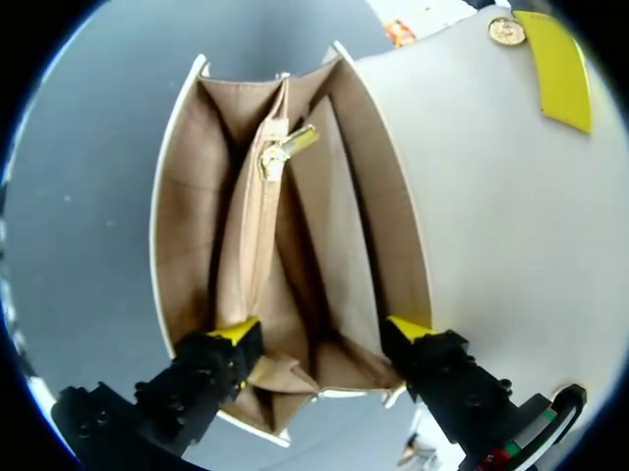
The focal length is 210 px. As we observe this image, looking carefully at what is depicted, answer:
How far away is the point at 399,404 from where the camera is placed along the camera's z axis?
36.7cm

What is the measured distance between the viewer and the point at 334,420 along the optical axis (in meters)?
0.237

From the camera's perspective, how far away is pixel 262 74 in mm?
163

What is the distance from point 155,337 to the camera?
0.374 ft

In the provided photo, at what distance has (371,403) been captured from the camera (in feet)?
0.953

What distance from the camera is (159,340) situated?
4.56 inches
